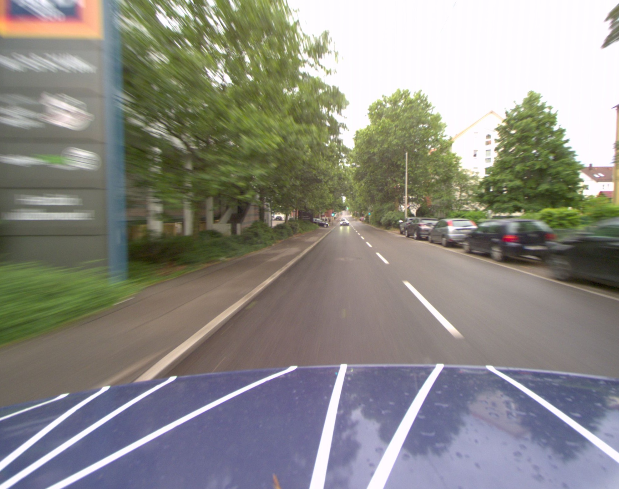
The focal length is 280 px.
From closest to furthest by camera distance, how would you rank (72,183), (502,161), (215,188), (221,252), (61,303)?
(61,303) < (72,183) < (215,188) < (221,252) < (502,161)

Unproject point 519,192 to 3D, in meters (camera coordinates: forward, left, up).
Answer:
(24.09, -19.81, 4.82)

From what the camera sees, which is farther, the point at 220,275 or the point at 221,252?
the point at 221,252

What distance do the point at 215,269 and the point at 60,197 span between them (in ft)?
13.9

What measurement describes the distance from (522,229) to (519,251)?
7.27 ft

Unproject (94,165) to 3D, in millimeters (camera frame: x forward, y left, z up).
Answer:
(5880, 4001, 1529)

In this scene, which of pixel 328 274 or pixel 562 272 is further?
pixel 328 274

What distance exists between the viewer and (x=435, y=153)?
31.4 m

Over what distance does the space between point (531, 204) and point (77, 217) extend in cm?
3140

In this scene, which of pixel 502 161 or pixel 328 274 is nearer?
pixel 328 274

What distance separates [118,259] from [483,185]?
30.1 meters

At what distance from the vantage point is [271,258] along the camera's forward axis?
471 inches

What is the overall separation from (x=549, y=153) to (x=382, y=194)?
22480 millimetres

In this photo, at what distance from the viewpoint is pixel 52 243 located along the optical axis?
6.18m

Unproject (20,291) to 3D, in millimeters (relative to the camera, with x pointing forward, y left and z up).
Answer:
(4720, 4070, -639)

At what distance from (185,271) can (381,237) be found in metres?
16.7

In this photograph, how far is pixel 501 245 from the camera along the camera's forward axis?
336 inches

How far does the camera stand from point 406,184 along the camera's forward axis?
33148 millimetres

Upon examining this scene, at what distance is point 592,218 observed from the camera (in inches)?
481

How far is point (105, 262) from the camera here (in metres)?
6.12

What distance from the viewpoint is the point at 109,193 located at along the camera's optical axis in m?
6.06

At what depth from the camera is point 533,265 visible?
9001mm

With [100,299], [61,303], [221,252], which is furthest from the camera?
[221,252]
